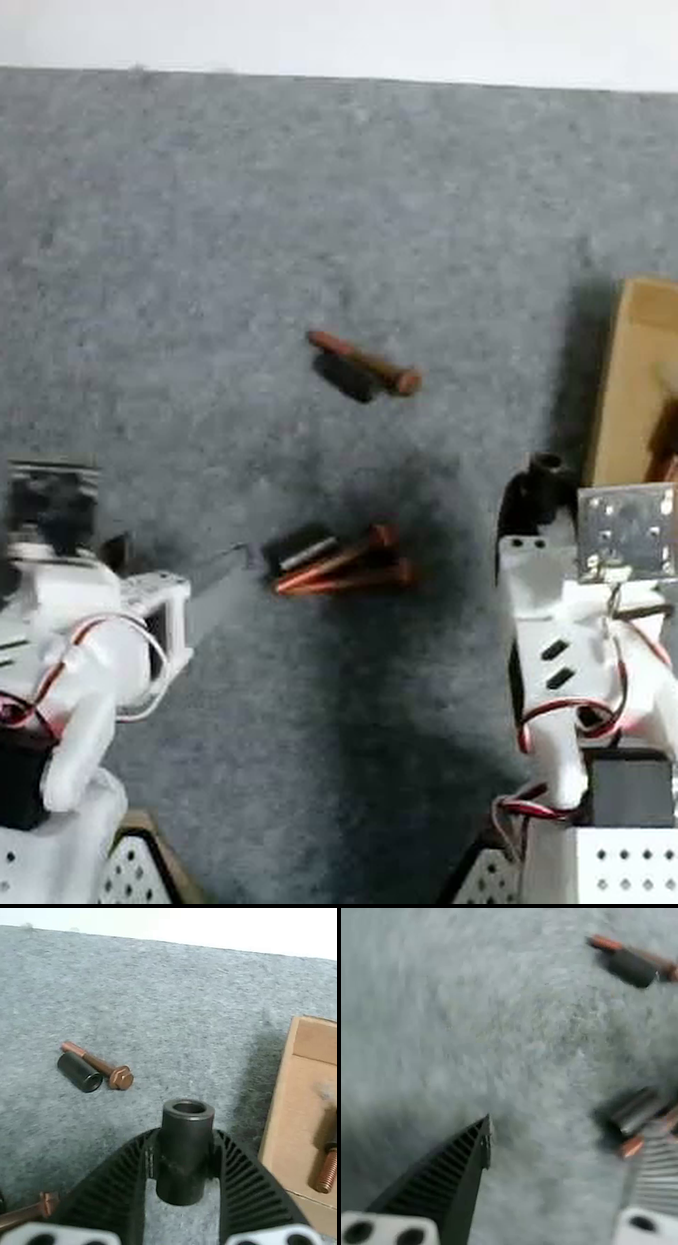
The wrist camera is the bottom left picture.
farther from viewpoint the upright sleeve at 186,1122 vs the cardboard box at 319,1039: The cardboard box.
